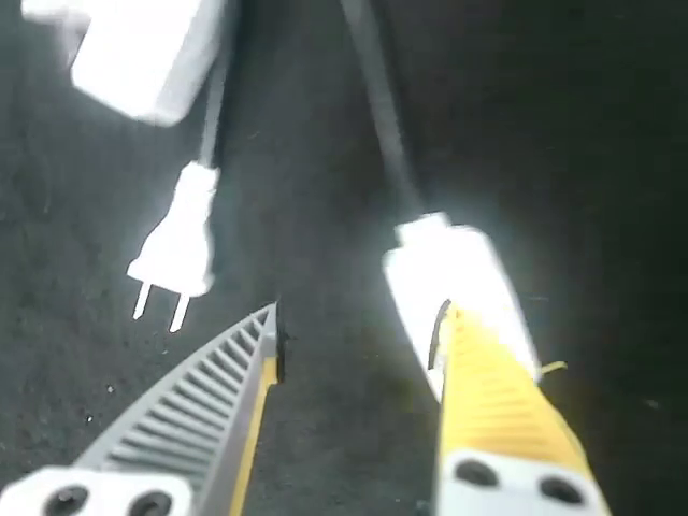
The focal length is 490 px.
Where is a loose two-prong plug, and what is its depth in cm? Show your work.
Location: (177, 242)
Opposite edges: (153, 231), (211, 263)
Span in the image = sqrt((211 - 153)**2 + (263 - 231)**2) = 66 px
Actual span ~ 2.2 cm
Distance = focal length * actual span / span in the image = 490 * 2.2 / 66 = 16.3 cm
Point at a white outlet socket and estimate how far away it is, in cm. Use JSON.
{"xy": [452, 270], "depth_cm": 15.7}
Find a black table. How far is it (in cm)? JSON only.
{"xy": [602, 129], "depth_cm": 14.9}
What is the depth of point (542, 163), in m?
0.15
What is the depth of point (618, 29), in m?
0.14
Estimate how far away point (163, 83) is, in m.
0.13
